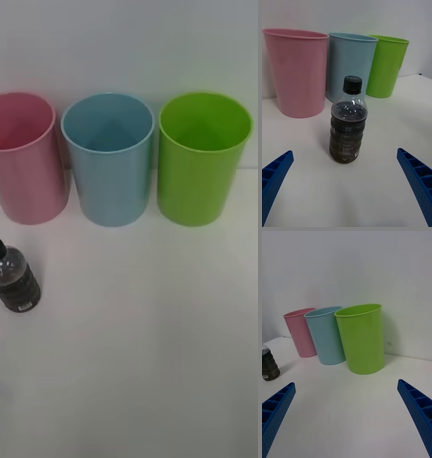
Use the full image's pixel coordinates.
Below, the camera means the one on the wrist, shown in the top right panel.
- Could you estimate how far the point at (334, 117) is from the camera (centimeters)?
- 24.7 cm.
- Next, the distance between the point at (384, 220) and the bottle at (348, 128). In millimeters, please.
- 156 mm.
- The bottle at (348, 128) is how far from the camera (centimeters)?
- 24.4 cm.
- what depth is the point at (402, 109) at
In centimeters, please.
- 52.5 cm.
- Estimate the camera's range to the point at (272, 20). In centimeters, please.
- 39.5 cm.
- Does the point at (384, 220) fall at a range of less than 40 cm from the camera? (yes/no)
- Yes.
